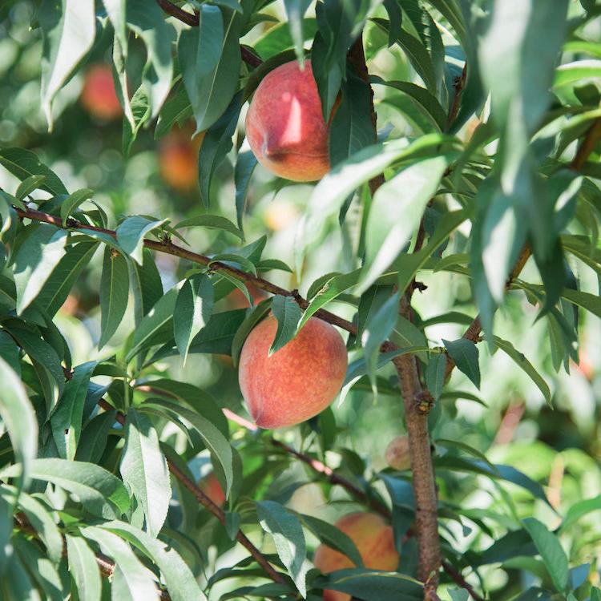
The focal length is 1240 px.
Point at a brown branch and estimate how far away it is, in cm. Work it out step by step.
Pixel: (210, 507)
Edge pixels: (102, 398), (285, 582)
Apparent size = √((285 - 102)² + (582 - 398)²) = 260 px
Physical size ≈ 18.4 cm
Depth = focal length · physical size / apparent size = 1240 · 18.4 / 260 = 87.8 cm
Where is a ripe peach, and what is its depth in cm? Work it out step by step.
Pixel: (289, 124)
Edge pixels: (281, 65), (297, 180)
Apparent size = √((297 - 281)² + (180 - 65)²) = 116 px
Physical size ≈ 7.6 cm
Depth = focal length · physical size / apparent size = 1240 · 7.6 / 116 = 81.2 cm
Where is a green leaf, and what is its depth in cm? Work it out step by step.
Pixel: (397, 215)
Edge pixels: (359, 288), (436, 157)
Apparent size = √((436 - 359)² + (288 - 157)²) = 152 px
Physical size ≈ 7.5 cm
Depth = focal length · physical size / apparent size = 1240 · 7.5 / 152 = 61.2 cm
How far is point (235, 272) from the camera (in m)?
0.811
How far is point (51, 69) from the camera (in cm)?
66.5
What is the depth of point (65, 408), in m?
0.782
